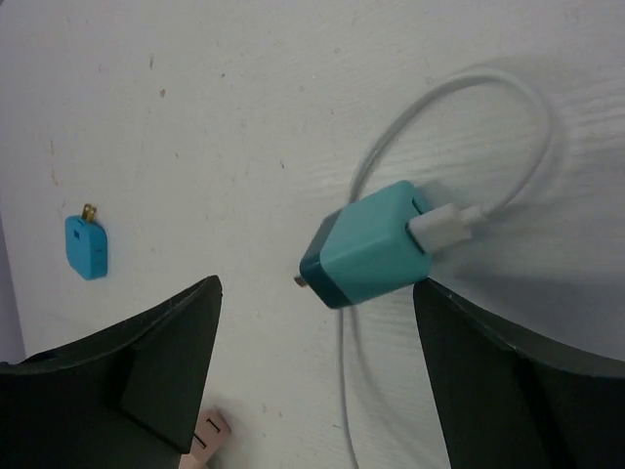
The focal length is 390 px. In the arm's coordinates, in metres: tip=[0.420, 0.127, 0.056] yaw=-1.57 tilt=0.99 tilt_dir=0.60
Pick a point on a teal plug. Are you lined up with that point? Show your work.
Teal plug: at (363, 254)
Spot straight below the gripper: (316, 286)
Gap right in the image: about 0.026 m
Gap up in the image: about 0.016 m
Image right, in the arm's axes = (cos(yaw), sin(yaw)) = (cos(-1.57), sin(-1.57)) = (0.001, -1.000)
Image up, in the arm's axes = (-sin(yaw), cos(yaw)) = (1.000, 0.001)
Move = gap right * image right + gap up * image up = 0.026 * (0.001, -1.000) + 0.016 * (1.000, 0.001) = (0.016, -0.026) m
Target = tip + move = (0.420, 0.127) + (0.016, -0.026) = (0.436, 0.101) m
Length of the move = sqrt(0.016^2 + (-0.026)^2) = 0.031 m
Lined up (within 0.02 m)? 0.031 >= 0.02, so no
